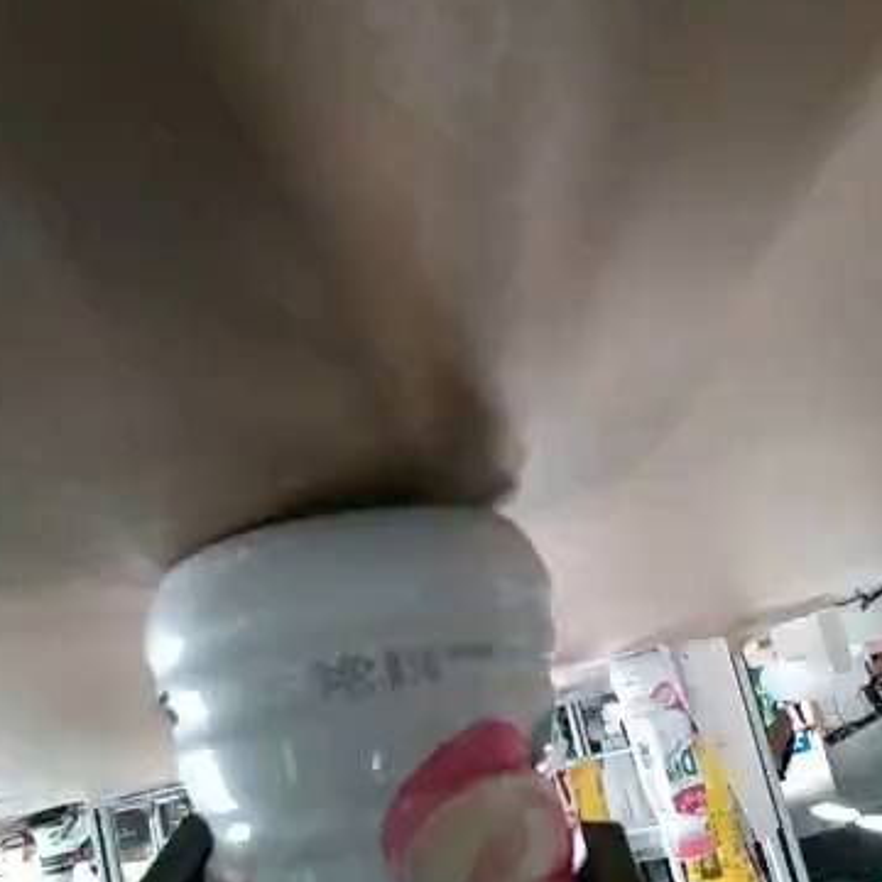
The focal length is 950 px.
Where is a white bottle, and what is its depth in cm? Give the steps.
Location: (346, 662)
Edge pixels: (217, 836), (558, 804)
Size in the image = sqrt((558 - 217)^2 + (836 - 804)^2) = 342 px
Real size ≈ 4.3 cm
Depth = focal length * real size / size in the image = 950 * 4.3 / 342 = 11.9 cm
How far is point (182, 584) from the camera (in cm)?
12.1
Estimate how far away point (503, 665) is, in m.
0.121
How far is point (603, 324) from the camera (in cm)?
9.0
